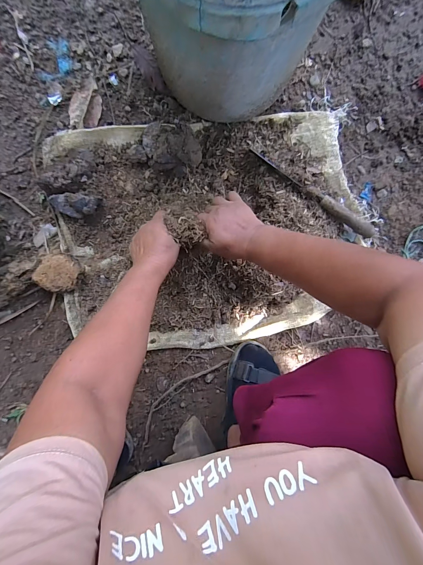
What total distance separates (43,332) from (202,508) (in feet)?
1.659

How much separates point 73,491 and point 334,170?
0.617 m

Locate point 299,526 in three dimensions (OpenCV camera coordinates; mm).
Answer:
(49, 135, 152)

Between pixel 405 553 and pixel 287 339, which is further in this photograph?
pixel 287 339

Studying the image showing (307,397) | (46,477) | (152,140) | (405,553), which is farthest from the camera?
(152,140)

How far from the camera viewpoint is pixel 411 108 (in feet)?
1.863

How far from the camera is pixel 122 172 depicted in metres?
0.548

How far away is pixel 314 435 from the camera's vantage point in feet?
0.693

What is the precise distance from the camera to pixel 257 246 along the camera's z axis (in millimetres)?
379

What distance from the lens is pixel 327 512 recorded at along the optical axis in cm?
15.2

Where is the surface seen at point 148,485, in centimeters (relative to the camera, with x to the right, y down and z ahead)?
(-5.1, 16.3, 22.1)

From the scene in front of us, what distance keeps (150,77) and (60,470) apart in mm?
623

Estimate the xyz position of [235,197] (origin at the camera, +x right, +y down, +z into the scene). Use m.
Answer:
(0.040, -0.140, 0.450)

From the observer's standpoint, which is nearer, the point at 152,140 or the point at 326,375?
the point at 326,375

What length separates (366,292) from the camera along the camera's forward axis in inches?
10.66

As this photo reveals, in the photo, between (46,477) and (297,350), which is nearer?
(46,477)

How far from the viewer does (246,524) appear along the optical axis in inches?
6.61

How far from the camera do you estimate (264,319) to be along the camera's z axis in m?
0.567

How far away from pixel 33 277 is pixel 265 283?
436 millimetres

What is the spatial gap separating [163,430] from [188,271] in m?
0.340

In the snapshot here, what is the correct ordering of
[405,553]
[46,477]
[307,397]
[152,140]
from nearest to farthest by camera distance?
1. [405,553]
2. [46,477]
3. [307,397]
4. [152,140]

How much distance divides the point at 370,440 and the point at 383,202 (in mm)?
544

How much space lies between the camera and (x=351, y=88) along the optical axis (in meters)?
0.562
